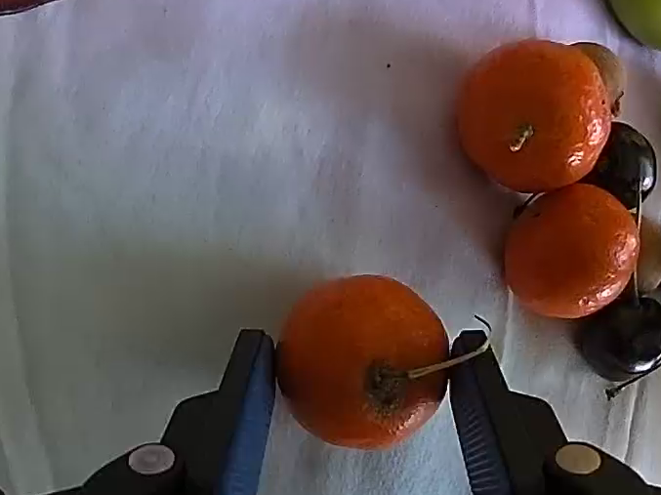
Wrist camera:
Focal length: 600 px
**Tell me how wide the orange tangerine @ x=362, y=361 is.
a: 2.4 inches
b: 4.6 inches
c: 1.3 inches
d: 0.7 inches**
c

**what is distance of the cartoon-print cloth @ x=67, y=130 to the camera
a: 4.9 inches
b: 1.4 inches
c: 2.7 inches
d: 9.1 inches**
a

